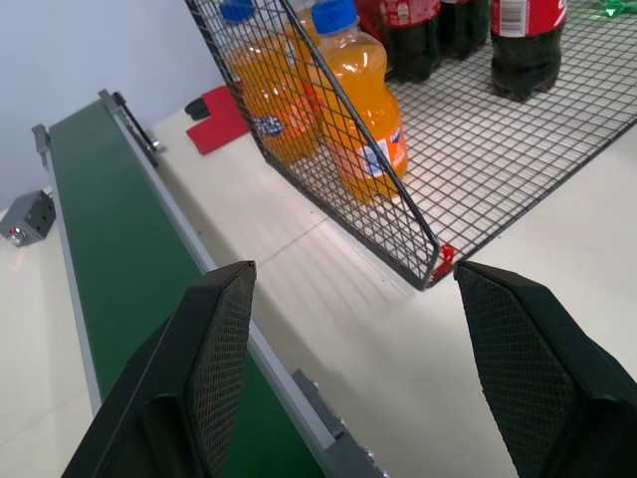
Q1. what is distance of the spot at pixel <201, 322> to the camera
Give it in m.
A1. roughly 0.070 meters

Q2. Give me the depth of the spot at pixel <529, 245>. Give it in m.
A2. roughly 0.283 meters

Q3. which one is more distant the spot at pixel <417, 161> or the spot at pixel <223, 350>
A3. the spot at pixel <417, 161>

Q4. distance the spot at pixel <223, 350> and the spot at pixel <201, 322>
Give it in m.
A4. roughly 0.008 meters

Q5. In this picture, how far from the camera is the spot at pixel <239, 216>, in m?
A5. roughly 0.397 meters

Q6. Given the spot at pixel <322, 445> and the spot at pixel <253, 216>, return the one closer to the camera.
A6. the spot at pixel <322, 445>

